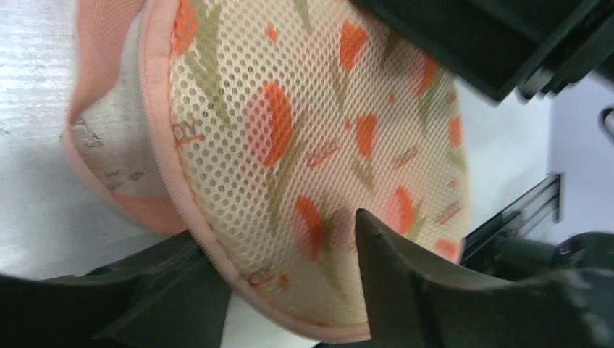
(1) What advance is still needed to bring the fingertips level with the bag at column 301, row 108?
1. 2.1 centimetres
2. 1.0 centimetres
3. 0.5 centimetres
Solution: 1.
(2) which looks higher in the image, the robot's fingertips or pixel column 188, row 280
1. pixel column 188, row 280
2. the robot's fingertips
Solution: 2.
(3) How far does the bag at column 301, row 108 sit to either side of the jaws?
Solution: 0.3 centimetres right
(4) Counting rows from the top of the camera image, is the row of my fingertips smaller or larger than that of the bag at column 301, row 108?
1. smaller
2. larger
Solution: 2.
